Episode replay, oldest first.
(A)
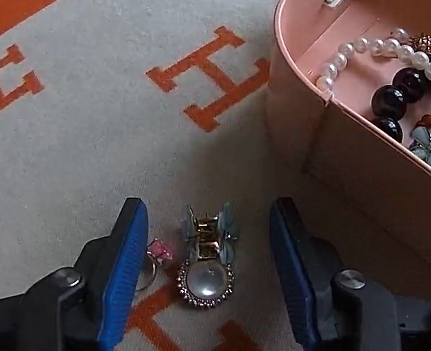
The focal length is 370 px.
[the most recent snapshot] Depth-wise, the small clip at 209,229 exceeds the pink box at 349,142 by 2.8 cm.
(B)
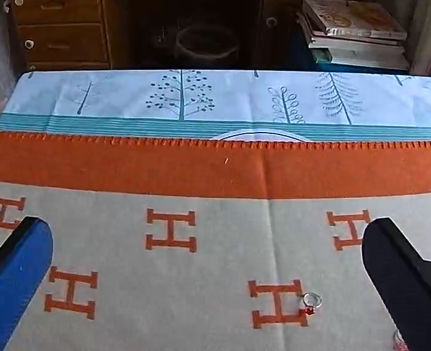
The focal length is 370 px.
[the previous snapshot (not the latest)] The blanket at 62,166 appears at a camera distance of 14.5 cm.
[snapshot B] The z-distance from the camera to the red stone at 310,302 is 29.5 cm.
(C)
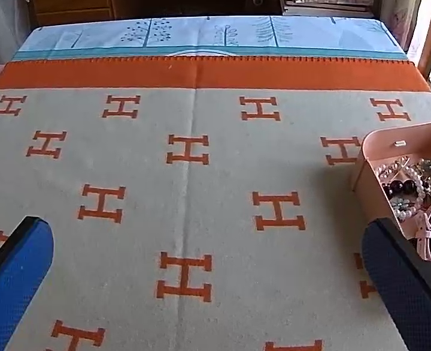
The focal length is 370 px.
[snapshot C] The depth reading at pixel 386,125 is 41.8 cm.
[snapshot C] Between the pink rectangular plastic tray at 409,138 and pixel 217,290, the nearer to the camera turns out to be pixel 217,290.
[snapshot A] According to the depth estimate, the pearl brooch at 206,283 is 12.2 cm from the camera.
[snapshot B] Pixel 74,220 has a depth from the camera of 33.5 cm.
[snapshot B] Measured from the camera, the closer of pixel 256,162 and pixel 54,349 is pixel 54,349.
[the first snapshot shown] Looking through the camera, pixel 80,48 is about 16.9 cm away.
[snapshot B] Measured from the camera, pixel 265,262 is 32.0 cm away.
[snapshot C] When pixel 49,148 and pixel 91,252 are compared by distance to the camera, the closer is pixel 91,252.
